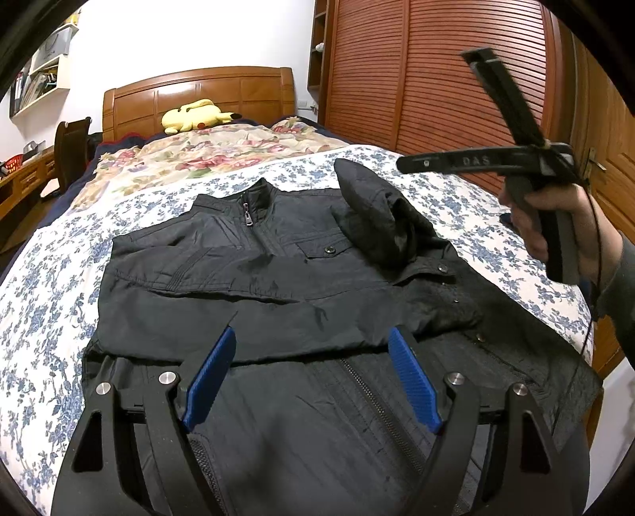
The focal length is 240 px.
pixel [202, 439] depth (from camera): 125 millimetres
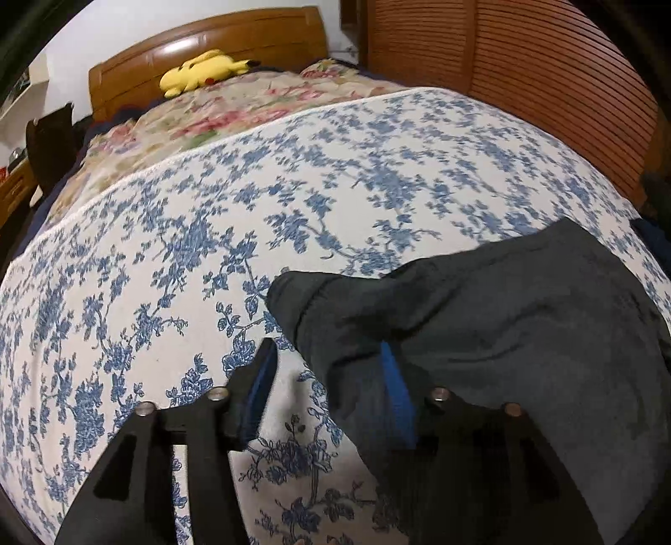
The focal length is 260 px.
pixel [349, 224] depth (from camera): 226 millimetres
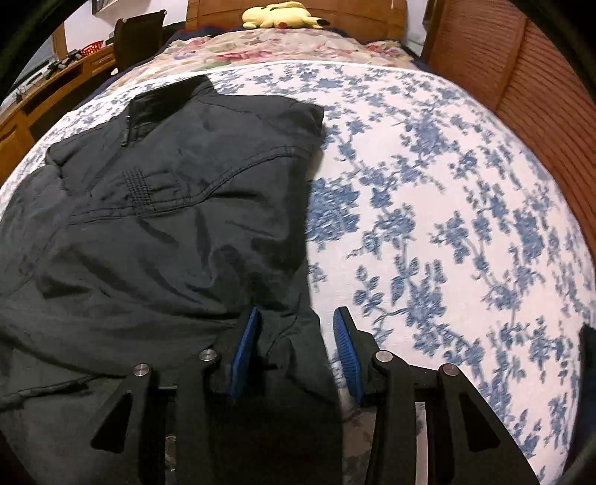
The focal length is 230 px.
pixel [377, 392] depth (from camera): 61 millimetres
